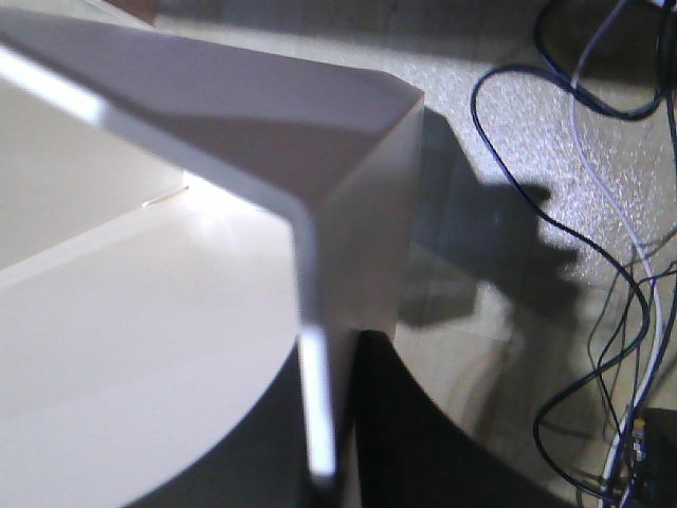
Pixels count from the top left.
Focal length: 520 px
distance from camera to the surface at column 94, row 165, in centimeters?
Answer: Roughly 47.6 cm.
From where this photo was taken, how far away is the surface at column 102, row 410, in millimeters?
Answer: Roughly 261 mm.
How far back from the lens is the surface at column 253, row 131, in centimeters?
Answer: Roughly 12.4 cm.
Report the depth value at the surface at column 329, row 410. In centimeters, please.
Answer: Roughly 8.5 cm.
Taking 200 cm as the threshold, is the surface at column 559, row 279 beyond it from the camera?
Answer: Nope.
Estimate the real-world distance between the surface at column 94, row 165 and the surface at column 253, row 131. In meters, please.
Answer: Roughly 0.408 m.
